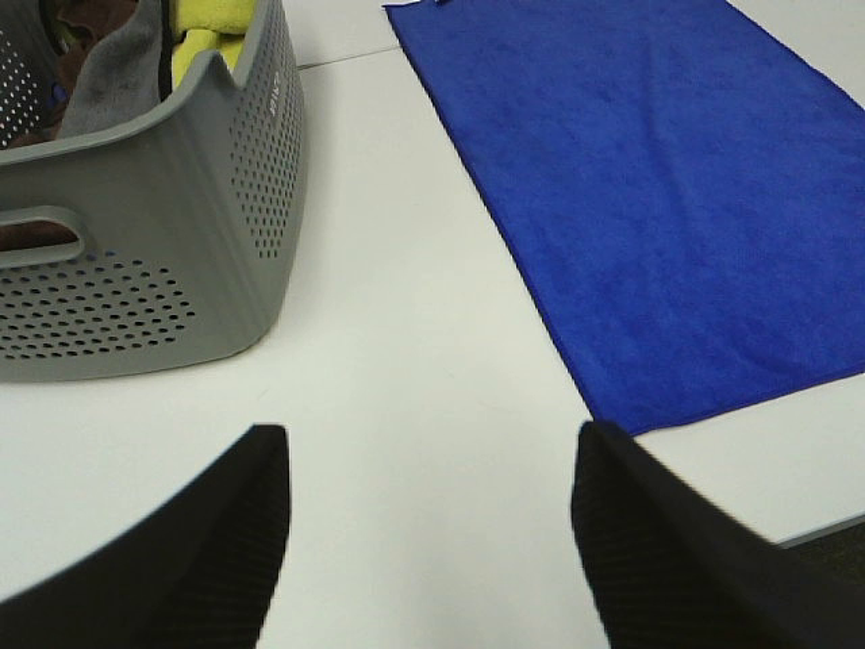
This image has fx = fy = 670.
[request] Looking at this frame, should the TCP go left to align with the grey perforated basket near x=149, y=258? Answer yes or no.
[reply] Yes
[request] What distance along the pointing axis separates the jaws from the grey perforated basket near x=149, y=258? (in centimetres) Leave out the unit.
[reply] 24.8
